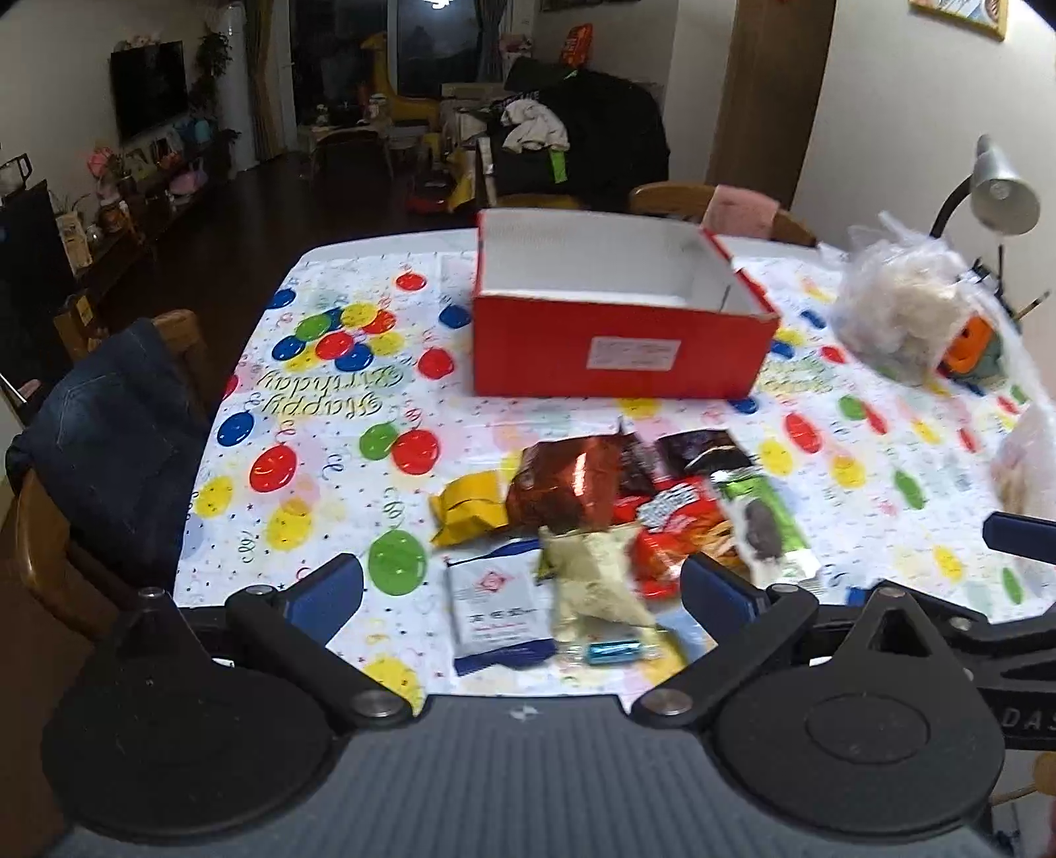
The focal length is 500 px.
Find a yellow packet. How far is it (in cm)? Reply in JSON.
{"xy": [469, 505], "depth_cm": 34.0}
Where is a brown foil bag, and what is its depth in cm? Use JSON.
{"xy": [568, 482], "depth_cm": 32.1}
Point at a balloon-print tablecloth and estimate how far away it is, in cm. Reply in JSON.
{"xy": [317, 423], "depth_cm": 42.6}
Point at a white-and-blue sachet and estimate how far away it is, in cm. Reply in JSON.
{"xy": [495, 608], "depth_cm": 29.5}
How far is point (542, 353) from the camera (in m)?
0.424
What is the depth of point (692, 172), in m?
2.128
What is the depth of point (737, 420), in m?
0.458
